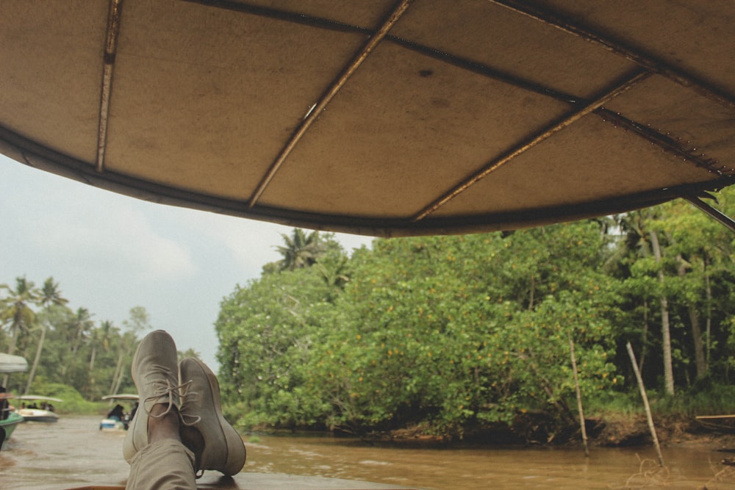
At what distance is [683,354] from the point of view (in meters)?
17.7

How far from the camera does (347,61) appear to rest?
1509 mm

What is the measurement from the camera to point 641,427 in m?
12.9

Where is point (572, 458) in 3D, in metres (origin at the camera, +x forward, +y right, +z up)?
(10.48, 4.02, -4.17)

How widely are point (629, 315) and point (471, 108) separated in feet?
54.5

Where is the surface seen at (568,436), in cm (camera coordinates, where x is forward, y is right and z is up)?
(1337, 501, -478)

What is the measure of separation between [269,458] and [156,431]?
9.08m

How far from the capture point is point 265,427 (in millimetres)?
19672

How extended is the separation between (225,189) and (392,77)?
1077 mm

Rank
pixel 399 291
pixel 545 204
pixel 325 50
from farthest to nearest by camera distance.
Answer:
pixel 399 291, pixel 545 204, pixel 325 50

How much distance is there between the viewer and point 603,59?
1.45 m

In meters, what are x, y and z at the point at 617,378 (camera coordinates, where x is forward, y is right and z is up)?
(11.98, 5.59, -2.99)

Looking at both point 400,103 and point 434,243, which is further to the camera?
point 434,243

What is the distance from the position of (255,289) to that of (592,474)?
42.8 feet

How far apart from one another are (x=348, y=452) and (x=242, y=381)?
31.6 feet

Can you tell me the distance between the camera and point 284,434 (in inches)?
717

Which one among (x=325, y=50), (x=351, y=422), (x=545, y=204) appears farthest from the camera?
(x=351, y=422)

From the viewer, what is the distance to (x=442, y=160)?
2.07m

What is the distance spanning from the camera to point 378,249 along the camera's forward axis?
1486cm

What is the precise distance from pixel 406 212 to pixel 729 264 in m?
13.4

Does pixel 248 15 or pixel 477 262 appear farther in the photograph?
pixel 477 262

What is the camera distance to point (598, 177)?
2.13 m

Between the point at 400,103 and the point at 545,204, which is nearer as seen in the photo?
the point at 400,103
